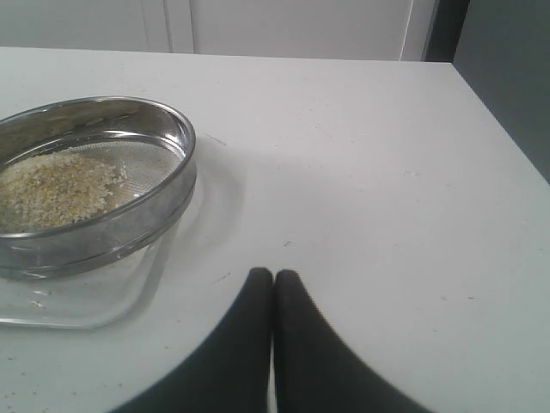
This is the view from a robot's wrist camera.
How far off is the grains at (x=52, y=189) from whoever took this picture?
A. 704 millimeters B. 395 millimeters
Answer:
B
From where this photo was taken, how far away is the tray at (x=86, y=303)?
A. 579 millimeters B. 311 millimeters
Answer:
B
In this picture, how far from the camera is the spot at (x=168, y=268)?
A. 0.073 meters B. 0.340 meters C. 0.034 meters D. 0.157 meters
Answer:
B
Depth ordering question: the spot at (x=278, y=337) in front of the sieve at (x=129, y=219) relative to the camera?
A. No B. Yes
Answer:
B
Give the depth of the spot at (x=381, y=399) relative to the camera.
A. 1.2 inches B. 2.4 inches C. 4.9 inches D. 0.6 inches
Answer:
B
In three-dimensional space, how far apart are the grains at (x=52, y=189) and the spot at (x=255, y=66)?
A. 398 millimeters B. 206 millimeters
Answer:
A
